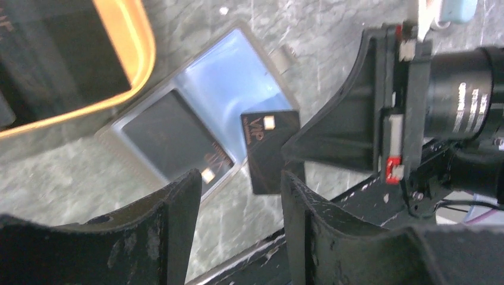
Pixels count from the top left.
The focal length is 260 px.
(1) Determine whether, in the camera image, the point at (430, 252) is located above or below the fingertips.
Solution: below
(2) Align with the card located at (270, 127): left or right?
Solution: right
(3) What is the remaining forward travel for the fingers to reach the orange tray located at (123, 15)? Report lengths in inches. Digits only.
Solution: 4.6
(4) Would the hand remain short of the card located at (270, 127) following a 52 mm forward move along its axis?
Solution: yes
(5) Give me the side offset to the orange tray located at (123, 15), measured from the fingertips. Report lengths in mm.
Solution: left by 93
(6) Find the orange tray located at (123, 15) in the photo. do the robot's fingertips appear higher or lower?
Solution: lower
